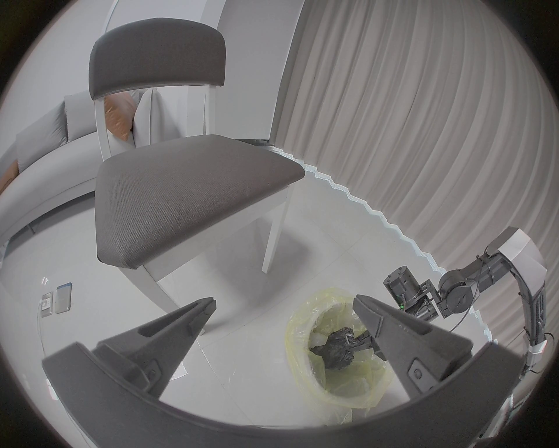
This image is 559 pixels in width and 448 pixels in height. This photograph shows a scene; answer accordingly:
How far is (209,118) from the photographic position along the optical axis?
1.362ft

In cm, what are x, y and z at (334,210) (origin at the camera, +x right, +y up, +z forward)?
(41.2, 10.5, 108.9)

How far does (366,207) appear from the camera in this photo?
1.26 m

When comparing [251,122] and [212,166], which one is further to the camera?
[251,122]

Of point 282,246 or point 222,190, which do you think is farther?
point 282,246

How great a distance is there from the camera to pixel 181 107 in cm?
78.4

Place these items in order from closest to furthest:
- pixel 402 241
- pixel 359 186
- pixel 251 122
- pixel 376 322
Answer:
pixel 376 322
pixel 402 241
pixel 359 186
pixel 251 122

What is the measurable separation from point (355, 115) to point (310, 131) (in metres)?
0.52

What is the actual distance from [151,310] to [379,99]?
1894 millimetres

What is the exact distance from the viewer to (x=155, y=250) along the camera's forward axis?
0.422 ft

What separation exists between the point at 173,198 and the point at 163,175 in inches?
2.92

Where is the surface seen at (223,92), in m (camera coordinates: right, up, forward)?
(-0.590, 1.390, 1.205)

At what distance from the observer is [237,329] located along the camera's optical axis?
16.70 inches

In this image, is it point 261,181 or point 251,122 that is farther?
point 251,122

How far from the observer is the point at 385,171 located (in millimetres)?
1067

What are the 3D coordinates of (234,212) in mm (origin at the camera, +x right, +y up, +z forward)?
(-59, 16, 193)

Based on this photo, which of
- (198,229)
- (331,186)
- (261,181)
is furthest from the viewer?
(331,186)

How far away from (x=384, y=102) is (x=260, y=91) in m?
1.35

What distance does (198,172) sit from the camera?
21.4 centimetres

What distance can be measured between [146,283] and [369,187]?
4.978 ft

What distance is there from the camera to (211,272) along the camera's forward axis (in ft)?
1.81

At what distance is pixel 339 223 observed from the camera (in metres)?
0.98

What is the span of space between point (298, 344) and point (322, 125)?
170.2cm
